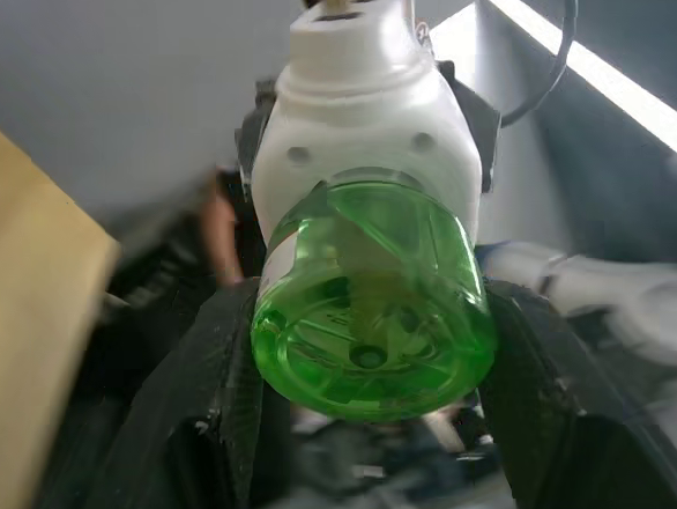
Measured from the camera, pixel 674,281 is twenty-six centimetres away.
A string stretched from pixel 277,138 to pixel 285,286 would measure four centimetres.
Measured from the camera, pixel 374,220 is eight centimetres away.
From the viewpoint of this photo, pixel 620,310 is twenty-six centimetres away.
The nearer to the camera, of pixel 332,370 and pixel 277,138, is pixel 332,370.
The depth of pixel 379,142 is nine centimetres.
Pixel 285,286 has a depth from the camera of seven centimetres.
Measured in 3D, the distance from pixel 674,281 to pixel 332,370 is twenty-seven centimetres.
